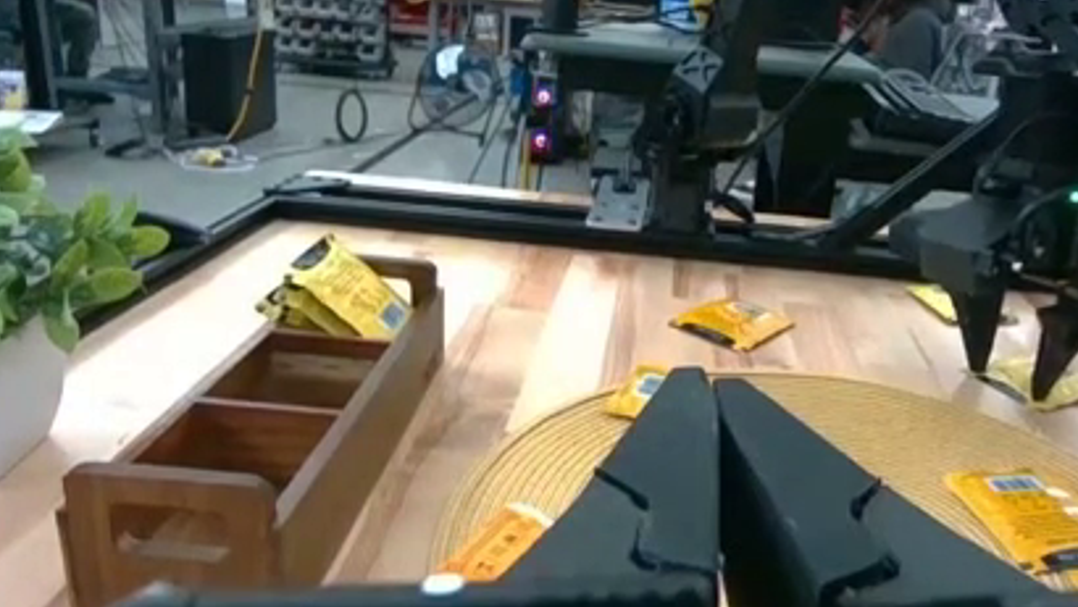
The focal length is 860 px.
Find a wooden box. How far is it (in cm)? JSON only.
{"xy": [224, 503], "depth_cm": 28.6}
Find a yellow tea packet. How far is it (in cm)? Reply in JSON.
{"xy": [329, 271], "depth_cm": 47.4}
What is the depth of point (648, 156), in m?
0.794
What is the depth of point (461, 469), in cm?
44.7
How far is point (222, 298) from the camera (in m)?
0.589
